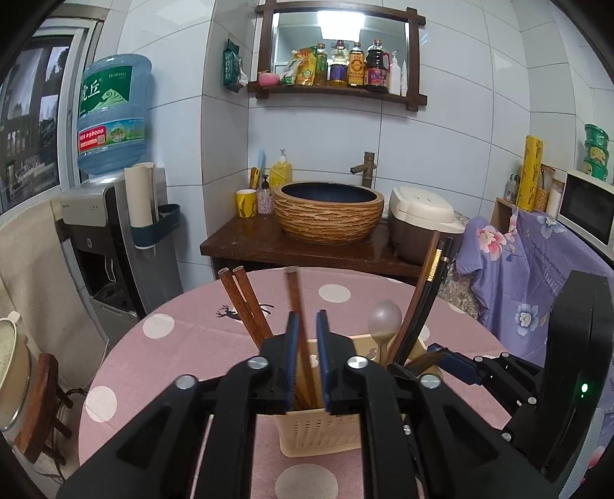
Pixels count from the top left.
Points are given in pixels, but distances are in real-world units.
[request] Report the point-to-point distance between the spot at pixel 346,71 and the spot at pixel 360,365. Reply in plain English.
[reply] Roughly 101.6 centimetres.
[request] Checking: how far is the spot at pixel 491,259 from my camera right now? Reply in plain English.
[reply] The depth is 57.2 centimetres.
[request] how far away is the spot at pixel 117,317 from the camera in this shot
Reply in plain English.
[reply] 61.6 centimetres from the camera.
[request] Which is farther from the spot the photo was taken from, the spot at pixel 197,364 or the spot at pixel 330,248? Reply in plain English.
[reply] The spot at pixel 330,248 is deeper.
[request] farther from camera: the spot at pixel 360,365 than the spot at pixel 235,231?
[reply] nope
[request] How far does the spot at pixel 346,71 lie from the point of view of this shot? Reply in plain English.
[reply] I'd say 71.4 centimetres.
